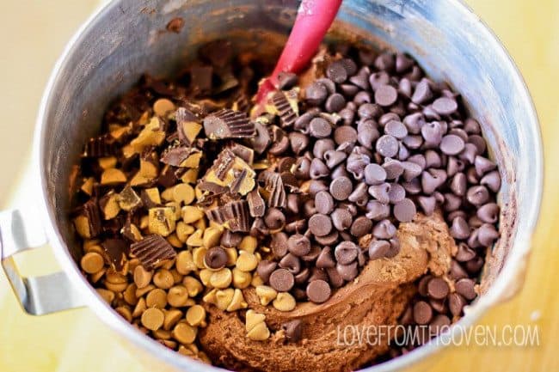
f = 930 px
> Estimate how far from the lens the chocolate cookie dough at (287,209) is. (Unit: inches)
About 15.6 inches from the camera.
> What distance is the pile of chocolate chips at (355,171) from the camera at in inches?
It's 15.5 inches away.
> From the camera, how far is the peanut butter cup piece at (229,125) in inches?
Maybe 15.9 inches.
